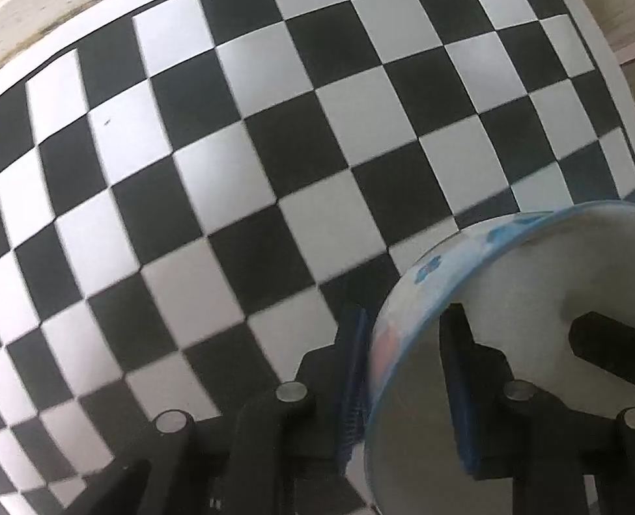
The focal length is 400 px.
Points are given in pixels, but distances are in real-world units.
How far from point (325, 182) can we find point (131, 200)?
0.354 ft

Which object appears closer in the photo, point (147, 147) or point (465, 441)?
point (465, 441)

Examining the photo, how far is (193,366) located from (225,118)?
0.135 meters

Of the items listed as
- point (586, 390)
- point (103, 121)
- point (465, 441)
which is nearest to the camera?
point (465, 441)

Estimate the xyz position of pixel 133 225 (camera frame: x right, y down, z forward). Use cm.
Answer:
(-10.2, -1.5, 20.4)

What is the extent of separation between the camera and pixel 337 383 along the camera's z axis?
0.291 ft

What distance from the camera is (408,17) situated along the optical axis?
0.207 metres

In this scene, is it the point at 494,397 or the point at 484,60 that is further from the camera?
the point at 484,60

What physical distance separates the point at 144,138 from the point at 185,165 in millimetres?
30

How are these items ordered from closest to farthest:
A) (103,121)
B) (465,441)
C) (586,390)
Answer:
(465,441) → (586,390) → (103,121)

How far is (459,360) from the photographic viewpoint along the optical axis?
0.089 m

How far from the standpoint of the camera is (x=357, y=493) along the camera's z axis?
229 mm

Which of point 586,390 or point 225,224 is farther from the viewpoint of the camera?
point 225,224

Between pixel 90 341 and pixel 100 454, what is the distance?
0.078 m

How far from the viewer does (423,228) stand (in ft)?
0.715

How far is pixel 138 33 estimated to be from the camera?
193mm

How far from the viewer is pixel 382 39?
0.207m

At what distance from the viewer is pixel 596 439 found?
5.7cm

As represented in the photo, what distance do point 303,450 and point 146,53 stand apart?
21.7 centimetres

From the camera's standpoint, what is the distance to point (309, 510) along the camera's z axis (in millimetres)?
226

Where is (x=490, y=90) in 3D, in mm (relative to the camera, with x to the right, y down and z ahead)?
(105, -103, 215)

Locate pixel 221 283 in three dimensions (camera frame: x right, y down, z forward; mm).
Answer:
(-51, 14, 211)

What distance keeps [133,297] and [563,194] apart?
0.272m
